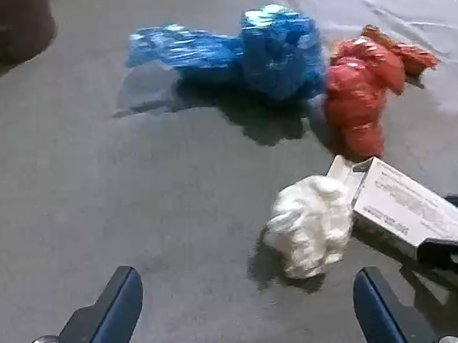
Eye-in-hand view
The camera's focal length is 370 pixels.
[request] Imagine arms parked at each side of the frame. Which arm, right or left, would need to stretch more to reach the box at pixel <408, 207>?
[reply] Left.
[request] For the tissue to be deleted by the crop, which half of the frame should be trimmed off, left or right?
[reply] Right.
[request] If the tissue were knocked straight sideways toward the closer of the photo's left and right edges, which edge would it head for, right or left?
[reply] Right.
